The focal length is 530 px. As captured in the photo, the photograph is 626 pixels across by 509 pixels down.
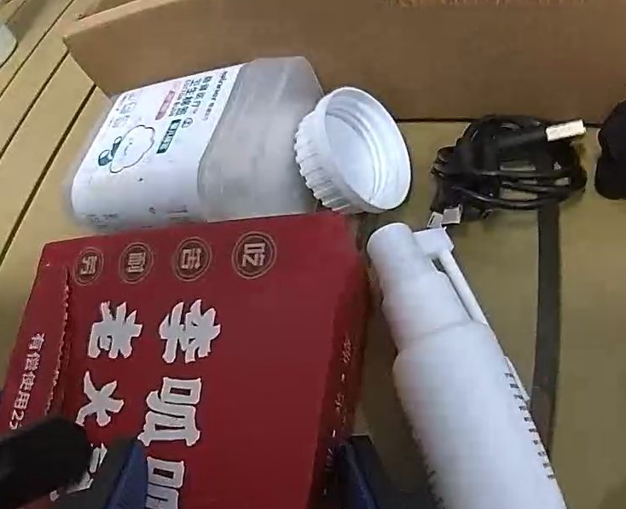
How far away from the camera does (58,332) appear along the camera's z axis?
13.9cm

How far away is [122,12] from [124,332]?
12.3cm

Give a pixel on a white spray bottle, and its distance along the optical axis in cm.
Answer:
[465,408], 10.9 cm

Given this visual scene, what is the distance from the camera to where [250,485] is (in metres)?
0.104

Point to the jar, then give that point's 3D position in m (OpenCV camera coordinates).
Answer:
(192,144), at (-0.035, -0.033, 0.153)

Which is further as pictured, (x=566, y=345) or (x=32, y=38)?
(x=32, y=38)

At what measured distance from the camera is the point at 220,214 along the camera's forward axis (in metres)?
0.149

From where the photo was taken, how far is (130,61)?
0.643 feet

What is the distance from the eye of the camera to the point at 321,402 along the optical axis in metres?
0.108

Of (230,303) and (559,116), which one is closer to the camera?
(230,303)

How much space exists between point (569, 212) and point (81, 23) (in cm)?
19.2

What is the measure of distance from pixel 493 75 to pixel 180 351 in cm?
13.6

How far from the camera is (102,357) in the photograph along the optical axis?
0.131 m

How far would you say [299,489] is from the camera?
3.98 inches

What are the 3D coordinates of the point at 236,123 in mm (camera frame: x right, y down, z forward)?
(-22, -40, 153)

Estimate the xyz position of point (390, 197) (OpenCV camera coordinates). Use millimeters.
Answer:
(24, -18, 164)

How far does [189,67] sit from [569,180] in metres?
0.144

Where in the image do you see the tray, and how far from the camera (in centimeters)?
(507,16), 14.4 centimeters

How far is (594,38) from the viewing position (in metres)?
0.139

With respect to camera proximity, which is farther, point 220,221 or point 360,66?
point 360,66
